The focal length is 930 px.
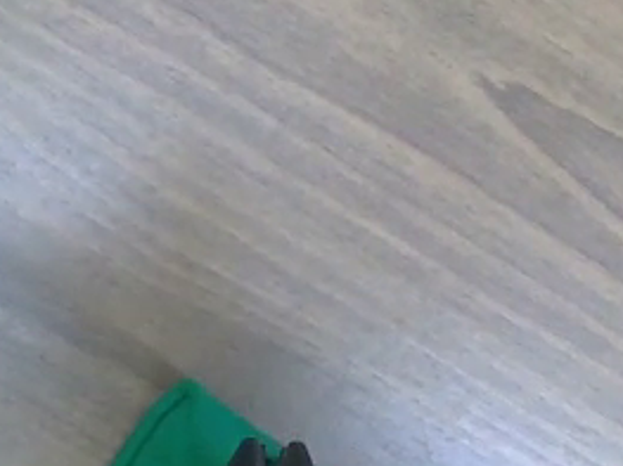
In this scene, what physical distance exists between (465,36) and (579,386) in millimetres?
94

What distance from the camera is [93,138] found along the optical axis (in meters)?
0.218

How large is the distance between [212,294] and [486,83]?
8.6cm

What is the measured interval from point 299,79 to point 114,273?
0.209 ft

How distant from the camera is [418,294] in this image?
232 millimetres

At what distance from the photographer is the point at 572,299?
9.47 inches

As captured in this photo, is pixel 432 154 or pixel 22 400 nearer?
pixel 22 400

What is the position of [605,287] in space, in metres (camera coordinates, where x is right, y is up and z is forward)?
(0.077, -0.015, 0.242)

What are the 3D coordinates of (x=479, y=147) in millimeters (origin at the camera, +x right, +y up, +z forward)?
(42, 21, 236)

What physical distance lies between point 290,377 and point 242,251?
0.033 metres

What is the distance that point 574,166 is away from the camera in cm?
24.1

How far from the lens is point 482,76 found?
23.7 cm

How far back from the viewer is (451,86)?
235mm

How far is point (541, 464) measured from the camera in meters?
0.238

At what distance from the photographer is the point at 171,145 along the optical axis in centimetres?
22.2

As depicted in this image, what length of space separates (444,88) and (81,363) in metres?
0.111

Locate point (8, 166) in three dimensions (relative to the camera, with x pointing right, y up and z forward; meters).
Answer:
(-0.069, 0.015, 0.214)

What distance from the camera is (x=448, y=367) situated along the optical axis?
23.3 centimetres
